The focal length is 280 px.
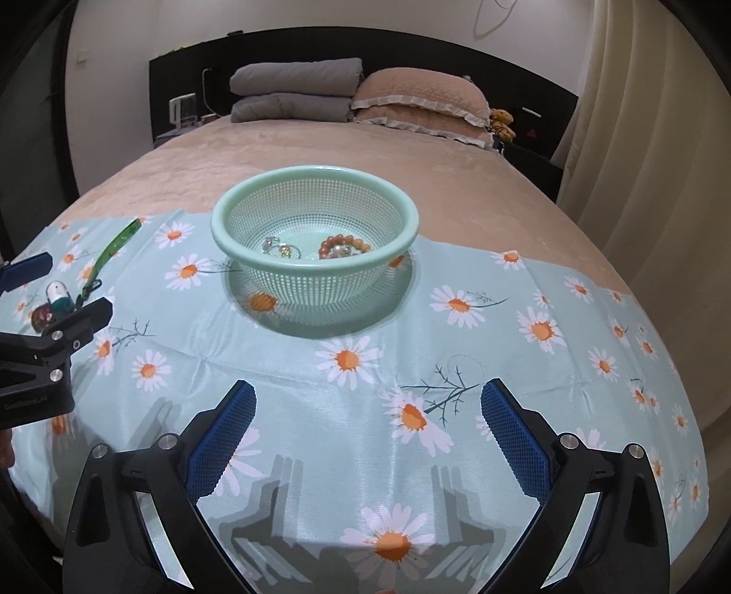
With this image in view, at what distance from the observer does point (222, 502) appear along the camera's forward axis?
133 millimetres

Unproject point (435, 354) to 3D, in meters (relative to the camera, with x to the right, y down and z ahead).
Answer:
(0.063, 0.046, 0.245)

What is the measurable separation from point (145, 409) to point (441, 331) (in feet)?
0.899

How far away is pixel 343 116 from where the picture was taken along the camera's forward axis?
1090 millimetres

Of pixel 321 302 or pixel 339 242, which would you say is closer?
pixel 321 302

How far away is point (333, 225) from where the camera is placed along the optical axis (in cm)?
36.7

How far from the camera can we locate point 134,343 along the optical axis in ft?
0.665

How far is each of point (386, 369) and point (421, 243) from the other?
0.638 feet

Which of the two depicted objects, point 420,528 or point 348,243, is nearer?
point 420,528

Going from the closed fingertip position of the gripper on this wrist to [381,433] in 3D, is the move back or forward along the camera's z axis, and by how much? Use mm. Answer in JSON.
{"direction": "forward", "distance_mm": 64}

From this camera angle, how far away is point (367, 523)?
0.455ft

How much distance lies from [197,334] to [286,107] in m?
1.265

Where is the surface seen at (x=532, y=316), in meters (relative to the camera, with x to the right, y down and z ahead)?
(0.195, 0.015, 0.287)

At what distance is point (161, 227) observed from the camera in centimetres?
31.7

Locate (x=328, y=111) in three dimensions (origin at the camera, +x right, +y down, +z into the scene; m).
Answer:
(-0.166, -0.885, 1.069)

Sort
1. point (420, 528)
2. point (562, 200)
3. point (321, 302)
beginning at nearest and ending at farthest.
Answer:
point (420, 528) < point (321, 302) < point (562, 200)

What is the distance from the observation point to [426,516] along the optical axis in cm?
14.5

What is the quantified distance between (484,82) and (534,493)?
73.08 inches

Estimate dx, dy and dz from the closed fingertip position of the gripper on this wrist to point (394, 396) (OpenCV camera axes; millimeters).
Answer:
(23, 38, 88)

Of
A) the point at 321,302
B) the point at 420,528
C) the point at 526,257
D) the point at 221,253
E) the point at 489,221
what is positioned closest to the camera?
the point at 420,528

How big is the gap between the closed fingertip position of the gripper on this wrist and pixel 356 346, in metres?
0.115

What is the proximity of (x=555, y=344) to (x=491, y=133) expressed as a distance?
4.223ft

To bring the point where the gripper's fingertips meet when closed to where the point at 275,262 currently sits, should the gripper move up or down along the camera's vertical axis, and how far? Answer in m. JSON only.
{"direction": "up", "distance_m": 0.066}

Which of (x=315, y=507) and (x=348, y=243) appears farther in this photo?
(x=348, y=243)

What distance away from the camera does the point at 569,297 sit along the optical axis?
319mm

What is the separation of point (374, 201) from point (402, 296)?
0.424ft

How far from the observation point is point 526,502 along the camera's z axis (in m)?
0.148
